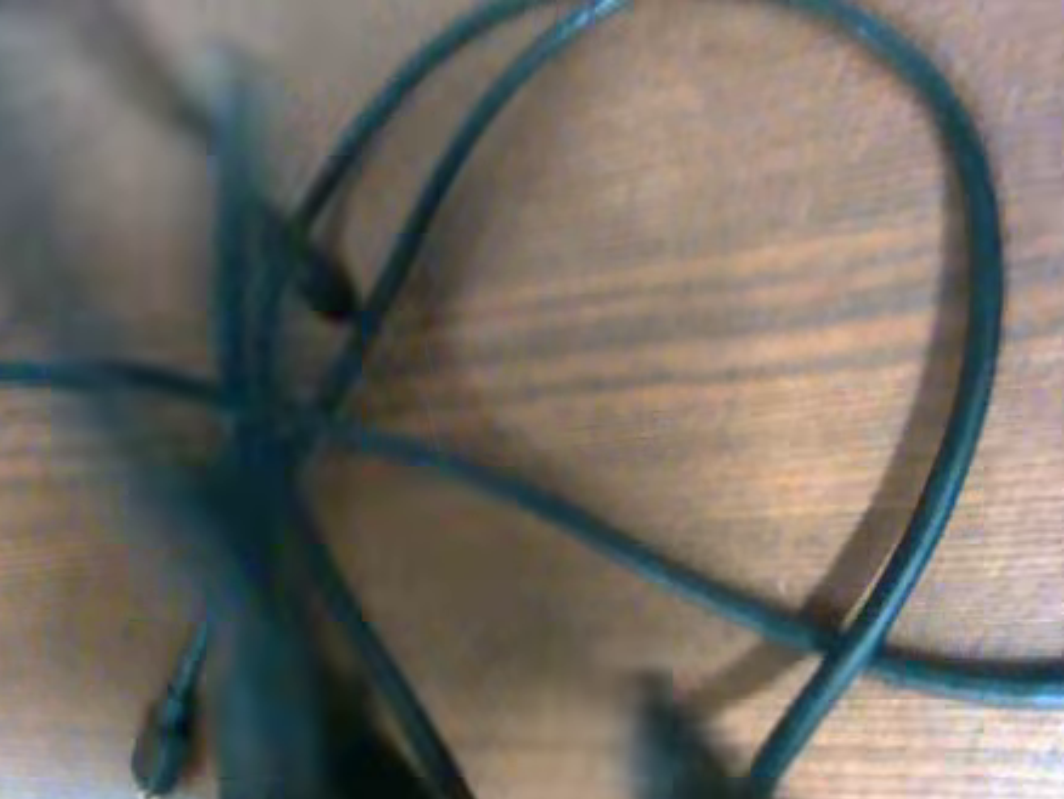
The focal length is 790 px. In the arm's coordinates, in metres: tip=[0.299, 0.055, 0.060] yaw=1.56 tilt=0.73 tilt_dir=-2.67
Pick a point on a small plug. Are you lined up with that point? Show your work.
Small plug: pixel (159, 739)
Going straight down, the gripper lands at: (650, 672)
Gap right in the picture ≈ -0.121 m
Gap up in the picture ≈ -0.020 m
Picture right, in the arm's axes = (cos(yaw), sin(yaw)) = (cos(1.56), sin(1.56)) = (0.011, 1.000)
Picture up, in the arm's axes = (-sin(yaw), cos(yaw)) = (-1.000, 0.011)
Move = gap right × picture right + gap up × picture up = -0.121 × (0.011, 1.000) + (-0.020) × (-1.000, 0.011) = (0.019, -0.121) m
New position = tip + move = (0.299, 0.055) + (0.019, -0.121) = (0.318, -0.066) m
Distance to move = √(0.019² + (-0.121)²) = 0.122 m
Lined up (within 0.02 m)? 0.122 ≥ 0.02, so no
